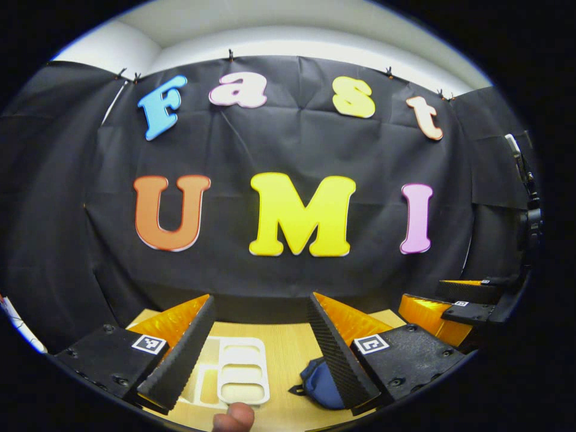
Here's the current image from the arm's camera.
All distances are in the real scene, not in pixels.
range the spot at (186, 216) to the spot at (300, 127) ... 48.7 cm.
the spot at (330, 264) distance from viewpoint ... 58.5 cm.
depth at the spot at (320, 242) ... 56.9 cm.
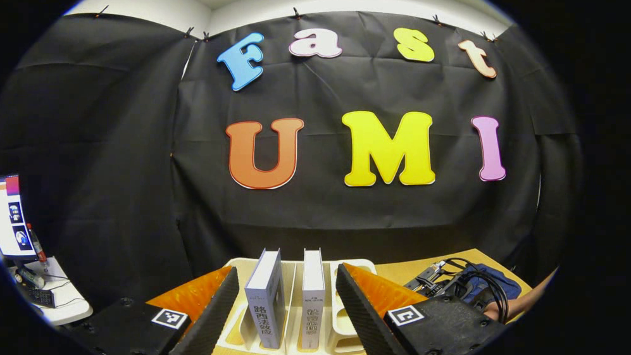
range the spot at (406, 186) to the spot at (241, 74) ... 77.5 cm.
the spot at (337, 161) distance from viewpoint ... 64.9 cm.
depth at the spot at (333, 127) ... 64.6 cm.
